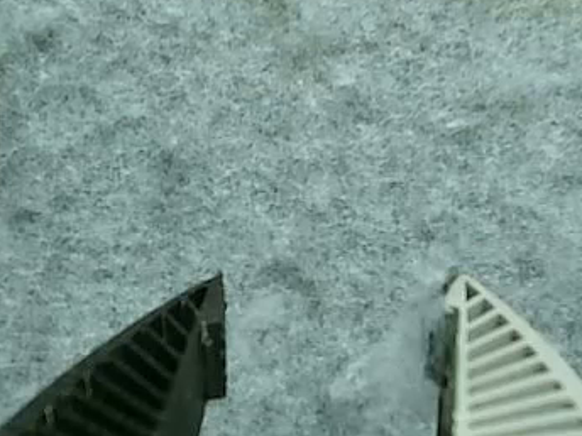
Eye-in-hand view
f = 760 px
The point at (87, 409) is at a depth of 4 in.
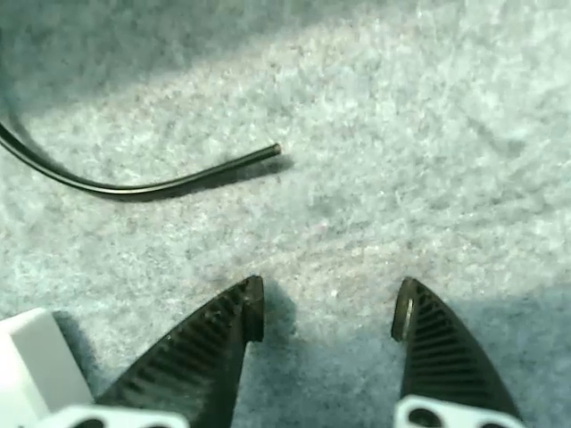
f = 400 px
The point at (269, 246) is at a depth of 5 in.
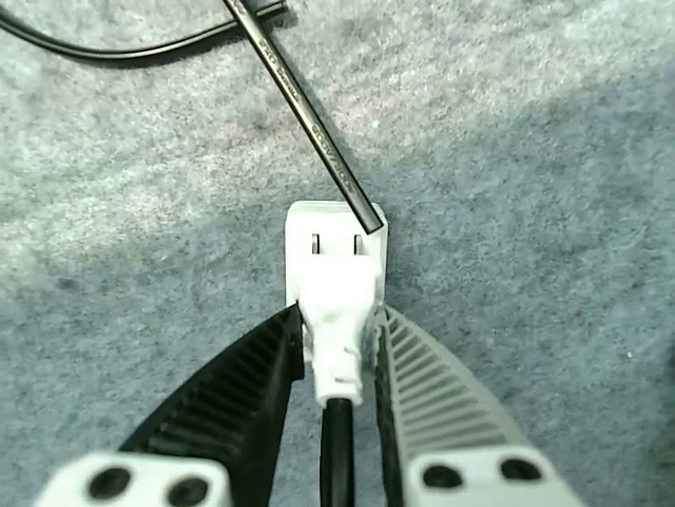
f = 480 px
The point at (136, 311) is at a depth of 6 in.
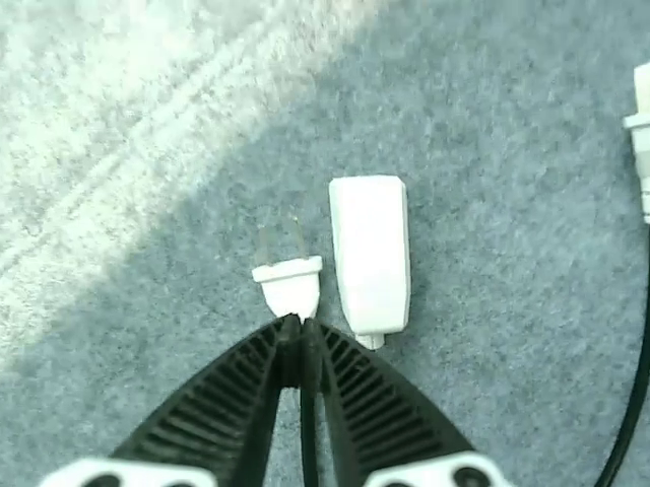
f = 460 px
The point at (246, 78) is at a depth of 6 in.
